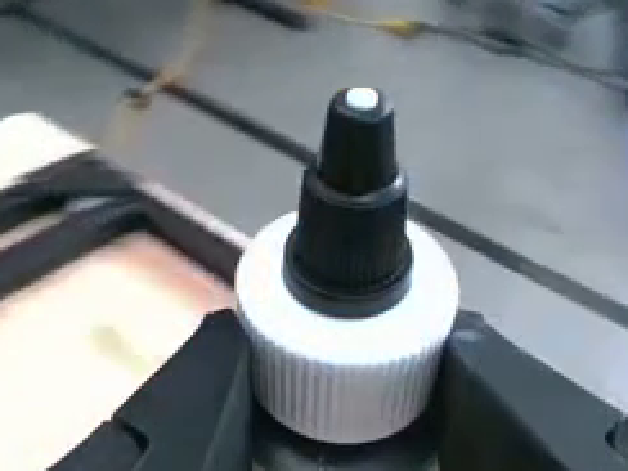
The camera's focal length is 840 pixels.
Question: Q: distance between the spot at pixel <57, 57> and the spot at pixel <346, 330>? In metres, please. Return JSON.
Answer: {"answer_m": 2.692}

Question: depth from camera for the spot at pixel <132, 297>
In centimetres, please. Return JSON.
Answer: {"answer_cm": 49.2}

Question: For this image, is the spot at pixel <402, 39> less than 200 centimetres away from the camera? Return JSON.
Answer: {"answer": false}

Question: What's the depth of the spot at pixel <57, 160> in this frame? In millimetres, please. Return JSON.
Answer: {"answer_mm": 564}

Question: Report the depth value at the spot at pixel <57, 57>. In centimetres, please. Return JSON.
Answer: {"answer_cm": 259.0}

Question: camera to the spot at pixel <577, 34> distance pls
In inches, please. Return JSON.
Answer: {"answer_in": 119.1}

